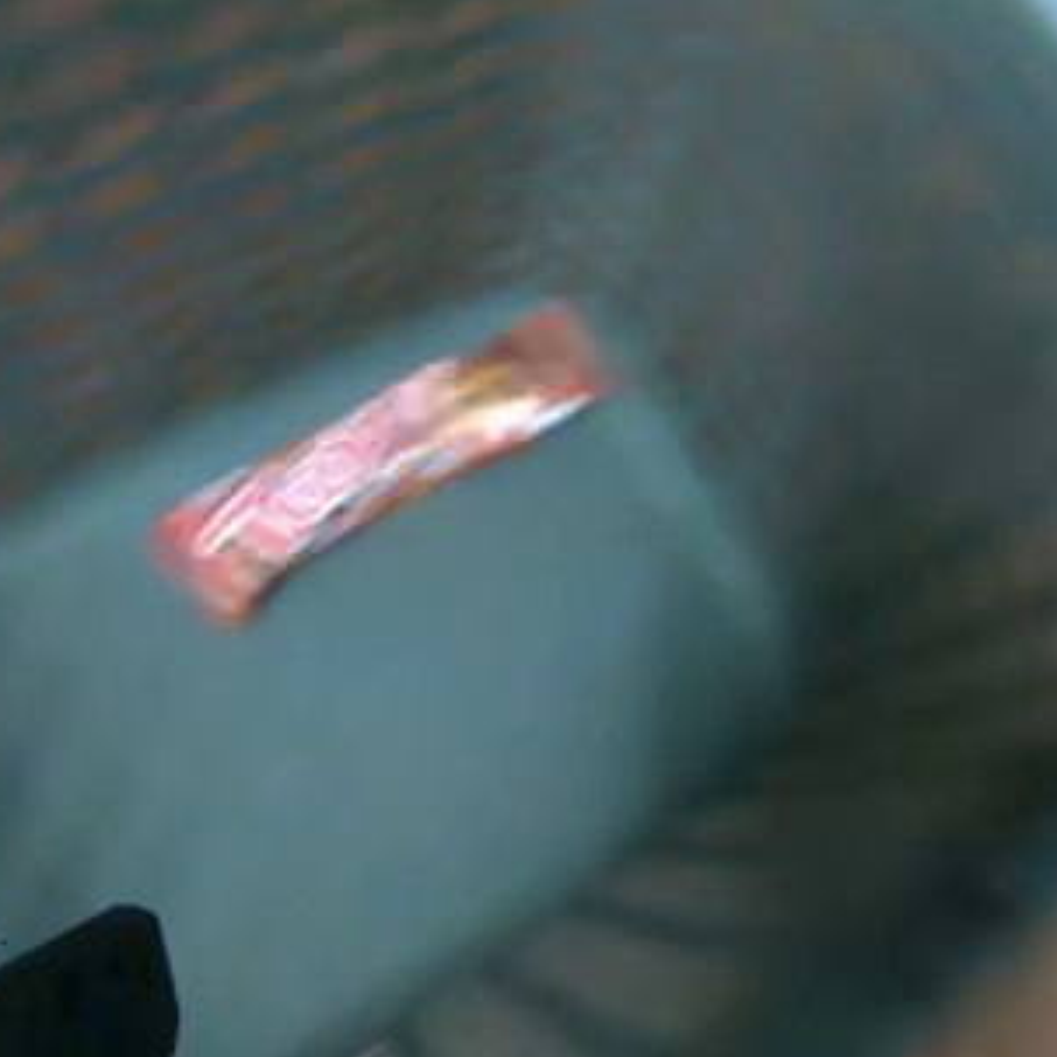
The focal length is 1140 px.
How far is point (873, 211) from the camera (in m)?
0.335
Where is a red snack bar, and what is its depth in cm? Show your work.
Pixel: (372, 463)
Edges: (180, 580), (585, 330)
Size in the image = √((585 - 180)² + (580 - 330)²) = 476 px
True size ≈ 18.8 cm
Depth = focal length · true size / size in the image = 1140 · 18.8 / 476 = 45.0 cm
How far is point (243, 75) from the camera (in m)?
0.298
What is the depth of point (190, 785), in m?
0.400
